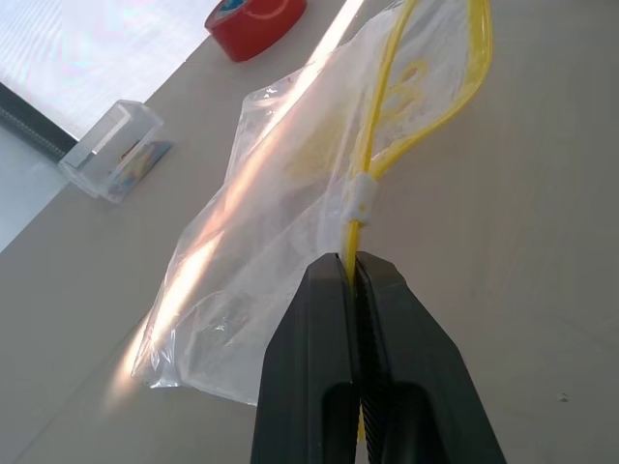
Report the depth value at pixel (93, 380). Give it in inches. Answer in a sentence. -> The z-distance from the camera to pixel (93, 380) is 9.3 in.
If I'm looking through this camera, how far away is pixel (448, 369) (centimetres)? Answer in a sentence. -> In camera coordinates, pixel (448, 369) has a depth of 6.3 cm.
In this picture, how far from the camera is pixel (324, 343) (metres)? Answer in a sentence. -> The z-distance from the camera to pixel (324, 343) is 0.066 m.
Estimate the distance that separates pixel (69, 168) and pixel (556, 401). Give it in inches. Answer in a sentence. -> The real-world distance between pixel (69, 168) and pixel (556, 401) is approximately 18.0 in.
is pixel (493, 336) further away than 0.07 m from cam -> yes
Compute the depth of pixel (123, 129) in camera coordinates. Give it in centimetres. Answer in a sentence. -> The depth of pixel (123, 129) is 45.1 cm.
